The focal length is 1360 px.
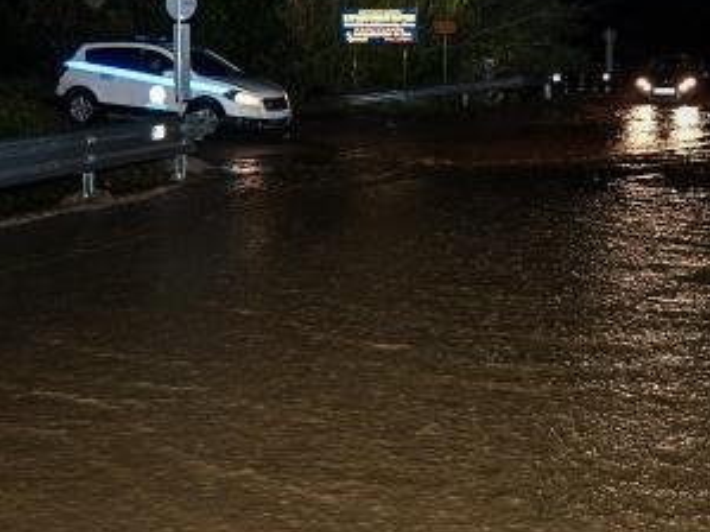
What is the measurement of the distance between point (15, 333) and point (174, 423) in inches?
88.1

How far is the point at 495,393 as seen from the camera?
6.39 metres

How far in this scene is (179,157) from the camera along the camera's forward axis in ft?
55.5

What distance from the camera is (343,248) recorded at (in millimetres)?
10872

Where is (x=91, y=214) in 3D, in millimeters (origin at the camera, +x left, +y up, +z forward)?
(2562, 504, 13319)

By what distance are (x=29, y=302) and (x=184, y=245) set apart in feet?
8.32

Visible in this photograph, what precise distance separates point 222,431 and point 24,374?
1.54 m

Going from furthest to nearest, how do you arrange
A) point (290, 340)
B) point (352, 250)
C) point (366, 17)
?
point (366, 17)
point (352, 250)
point (290, 340)

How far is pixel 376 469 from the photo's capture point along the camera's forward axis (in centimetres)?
531

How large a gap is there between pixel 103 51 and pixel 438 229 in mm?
16064

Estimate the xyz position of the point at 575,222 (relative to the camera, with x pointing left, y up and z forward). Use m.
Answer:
(-2.00, 0.40, 12.20)

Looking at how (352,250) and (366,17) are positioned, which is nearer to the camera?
(352,250)

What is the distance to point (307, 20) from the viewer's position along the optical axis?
123ft

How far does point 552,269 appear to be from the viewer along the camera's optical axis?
9.72 meters

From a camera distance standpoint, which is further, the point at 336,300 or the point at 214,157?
the point at 214,157

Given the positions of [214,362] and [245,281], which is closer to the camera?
[214,362]

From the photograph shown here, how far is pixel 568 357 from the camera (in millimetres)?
7085

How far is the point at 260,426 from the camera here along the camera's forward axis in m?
5.91

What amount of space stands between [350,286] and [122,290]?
4.98ft

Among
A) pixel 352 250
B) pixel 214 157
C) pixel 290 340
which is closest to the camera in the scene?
pixel 290 340

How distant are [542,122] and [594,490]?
77.0ft

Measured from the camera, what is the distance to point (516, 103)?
3703 centimetres

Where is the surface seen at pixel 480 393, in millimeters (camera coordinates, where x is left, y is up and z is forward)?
(-592, -594, 6391)
